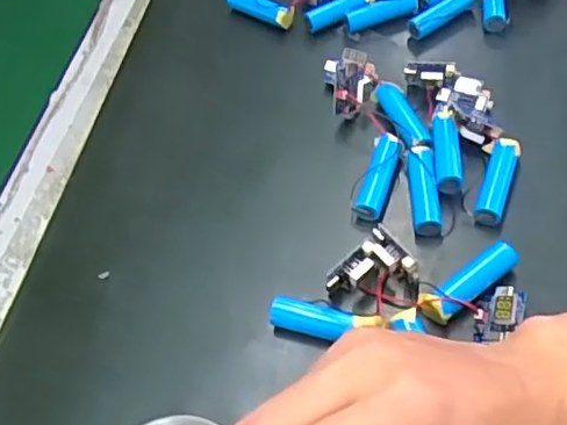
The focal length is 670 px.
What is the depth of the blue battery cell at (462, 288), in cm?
32.3
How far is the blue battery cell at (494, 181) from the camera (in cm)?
35.8
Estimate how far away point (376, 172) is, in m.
0.361
